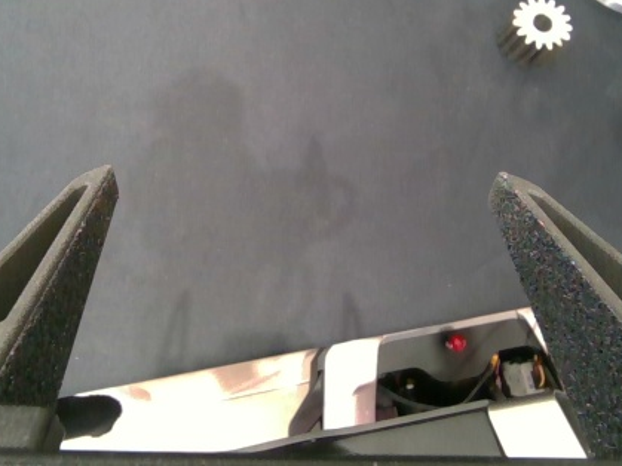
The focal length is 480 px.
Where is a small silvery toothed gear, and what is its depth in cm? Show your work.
Position in the image: (536, 34)
Opposite edges: (512, 17), (560, 47)
Apparent size = √((560 − 512)² + (47 − 17)²) = 57 px
True size ≈ 3.9 cm
Distance from the camera = focal length × true size ÷ apparent size = 480 × 3.9 ÷ 57 = 32.8 cm
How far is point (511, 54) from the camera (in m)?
0.358
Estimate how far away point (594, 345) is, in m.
0.085
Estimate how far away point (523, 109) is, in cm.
35.3
